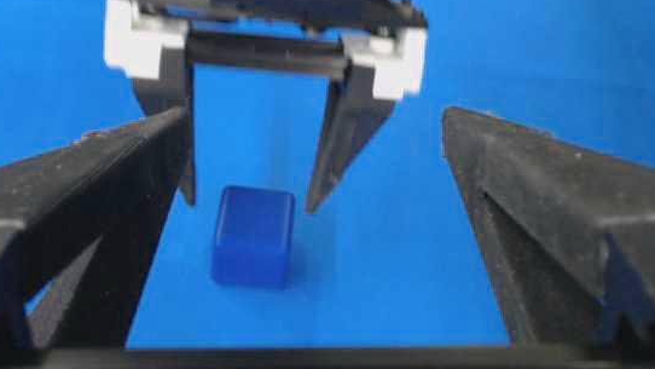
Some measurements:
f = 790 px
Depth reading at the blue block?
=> about 39.9 centimeters
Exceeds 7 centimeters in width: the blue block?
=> no
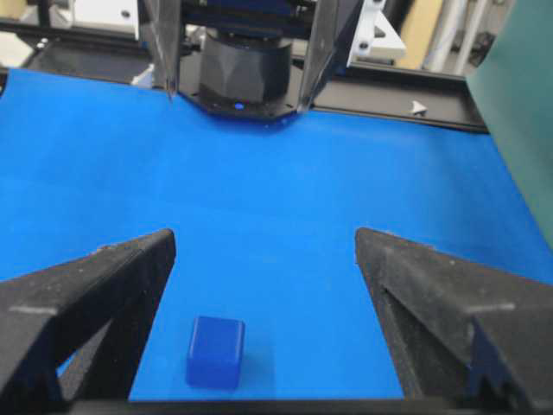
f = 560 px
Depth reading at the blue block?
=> about 40.1 centimeters
